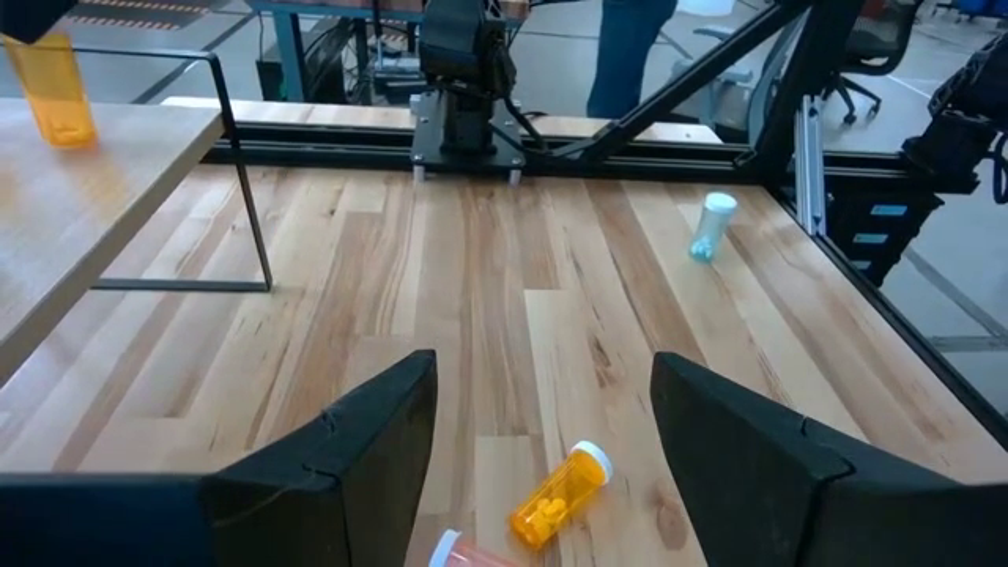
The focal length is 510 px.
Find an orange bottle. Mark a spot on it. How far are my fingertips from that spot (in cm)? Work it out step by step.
Where the fingertips would meet: pixel (554, 376), depth ≈ 11.0 cm
Orange bottle: pixel (559, 492), depth ≈ 28.4 cm
Ahead = object depth - fingertip depth = 28.4 - 11.0 = 17.4 cm
Right of the fingertips ≈ 1.9 cm
Down from the fingertips ≈ 9.5 cm
Distance = √(ahead² + right² + down²) = √(17.4² + 1.9² + 9.5²) = 19.9 cm
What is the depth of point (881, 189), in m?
0.63
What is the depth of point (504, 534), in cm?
27.7
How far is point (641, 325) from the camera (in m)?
0.41
